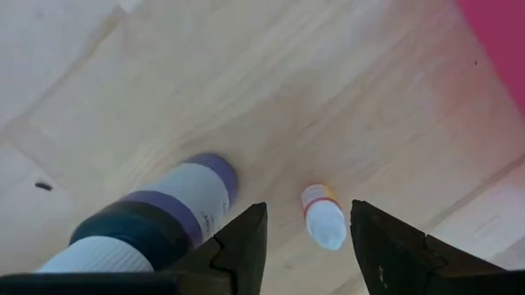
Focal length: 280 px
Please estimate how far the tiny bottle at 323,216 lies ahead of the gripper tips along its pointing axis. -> The tiny bottle at 323,216: 0.9 centimeters.
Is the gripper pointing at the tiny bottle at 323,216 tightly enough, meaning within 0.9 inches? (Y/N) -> Y
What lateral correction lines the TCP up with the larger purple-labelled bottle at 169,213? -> 4.6 centimeters to the left.
